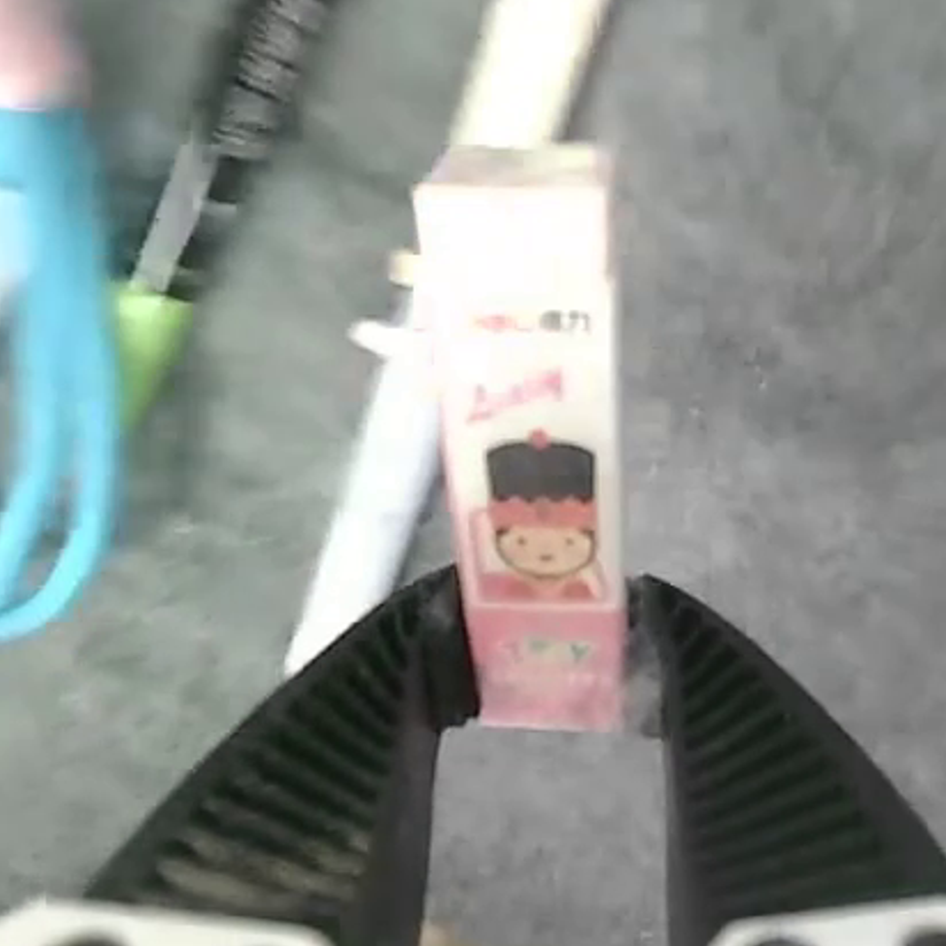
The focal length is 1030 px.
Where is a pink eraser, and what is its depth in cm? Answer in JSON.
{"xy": [513, 221], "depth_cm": 9.2}
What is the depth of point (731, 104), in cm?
14.4
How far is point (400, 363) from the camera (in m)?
0.158
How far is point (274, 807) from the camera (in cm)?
8.9
